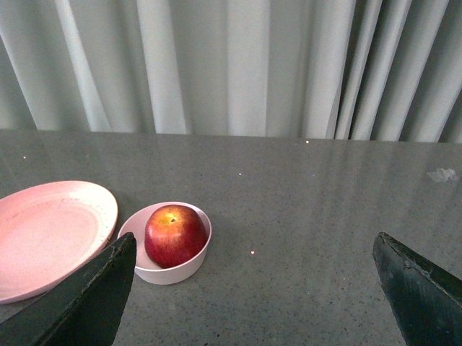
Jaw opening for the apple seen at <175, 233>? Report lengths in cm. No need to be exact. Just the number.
8
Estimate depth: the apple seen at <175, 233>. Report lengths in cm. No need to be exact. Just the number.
34
